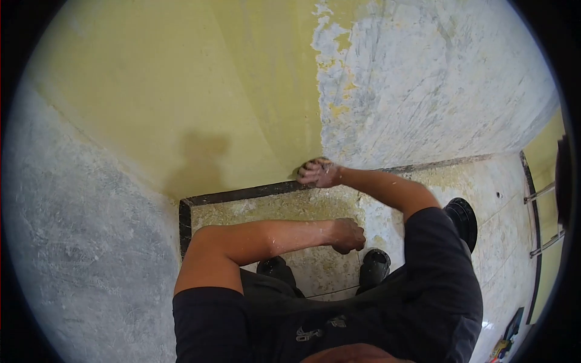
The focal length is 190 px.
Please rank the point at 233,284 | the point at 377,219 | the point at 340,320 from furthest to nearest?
the point at 377,219, the point at 340,320, the point at 233,284

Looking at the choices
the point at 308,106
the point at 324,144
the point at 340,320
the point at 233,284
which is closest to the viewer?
the point at 233,284

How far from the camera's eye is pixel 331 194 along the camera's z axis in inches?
29.44

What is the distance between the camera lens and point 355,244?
1.224 feet

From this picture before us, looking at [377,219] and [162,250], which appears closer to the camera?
[162,250]

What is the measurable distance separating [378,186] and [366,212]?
37.8 centimetres

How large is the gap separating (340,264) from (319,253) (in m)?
0.093

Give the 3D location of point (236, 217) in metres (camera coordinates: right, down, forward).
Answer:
(-0.207, 0.146, 0.741)

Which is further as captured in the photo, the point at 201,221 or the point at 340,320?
the point at 201,221

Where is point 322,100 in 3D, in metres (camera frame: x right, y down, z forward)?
(0.070, -0.160, 0.333)

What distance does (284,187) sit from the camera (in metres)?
0.718

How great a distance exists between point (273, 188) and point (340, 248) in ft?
1.307

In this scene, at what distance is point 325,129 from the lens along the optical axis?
0.421 meters

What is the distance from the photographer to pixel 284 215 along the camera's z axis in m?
0.732

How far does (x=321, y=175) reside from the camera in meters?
0.539

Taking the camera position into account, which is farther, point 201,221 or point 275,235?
point 201,221

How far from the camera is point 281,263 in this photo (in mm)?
642

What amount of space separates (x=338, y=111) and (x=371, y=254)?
0.546 metres

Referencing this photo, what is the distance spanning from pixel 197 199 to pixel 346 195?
0.624 meters

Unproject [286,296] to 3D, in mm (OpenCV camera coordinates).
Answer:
(0, 228, 320)

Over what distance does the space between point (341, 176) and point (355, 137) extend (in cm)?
11.4

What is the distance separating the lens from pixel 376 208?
71.5 centimetres

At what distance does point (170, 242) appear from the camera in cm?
55.9
